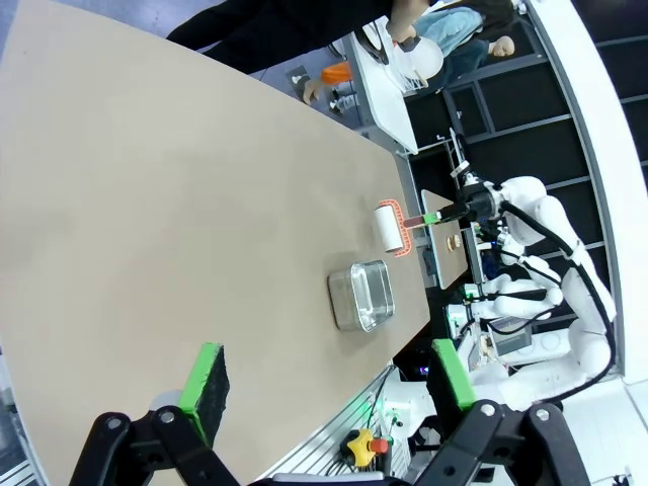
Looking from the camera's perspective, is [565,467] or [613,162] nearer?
[565,467]

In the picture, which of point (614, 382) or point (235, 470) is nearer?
point (235, 470)

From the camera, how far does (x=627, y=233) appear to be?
3.004m

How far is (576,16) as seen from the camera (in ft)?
9.484

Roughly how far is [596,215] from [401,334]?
3862mm

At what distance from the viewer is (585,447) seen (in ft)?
8.299

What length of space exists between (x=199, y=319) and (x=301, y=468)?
0.497 meters

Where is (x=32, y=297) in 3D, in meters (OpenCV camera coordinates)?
(-0.241, 0.040, 0.236)

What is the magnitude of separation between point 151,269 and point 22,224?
0.145 m

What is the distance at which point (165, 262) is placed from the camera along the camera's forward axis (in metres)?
0.371

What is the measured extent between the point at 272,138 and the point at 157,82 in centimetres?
23.9

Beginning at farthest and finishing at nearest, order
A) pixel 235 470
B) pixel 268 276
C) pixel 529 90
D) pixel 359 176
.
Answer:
pixel 529 90 → pixel 359 176 → pixel 268 276 → pixel 235 470

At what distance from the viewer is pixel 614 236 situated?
10.139ft

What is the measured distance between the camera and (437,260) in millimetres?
2042

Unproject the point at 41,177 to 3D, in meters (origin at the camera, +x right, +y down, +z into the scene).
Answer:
(-0.255, -0.064, 0.258)

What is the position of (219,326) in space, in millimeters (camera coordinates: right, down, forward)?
(-123, 92, 417)

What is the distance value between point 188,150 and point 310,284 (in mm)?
294

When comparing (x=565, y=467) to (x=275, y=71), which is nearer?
(x=565, y=467)

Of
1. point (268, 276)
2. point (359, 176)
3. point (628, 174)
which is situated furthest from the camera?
point (628, 174)

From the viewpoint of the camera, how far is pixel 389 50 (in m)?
1.570

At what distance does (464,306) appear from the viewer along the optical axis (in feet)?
7.385

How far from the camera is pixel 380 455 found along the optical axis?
3.010 ft

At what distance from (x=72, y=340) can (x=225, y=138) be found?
342 mm
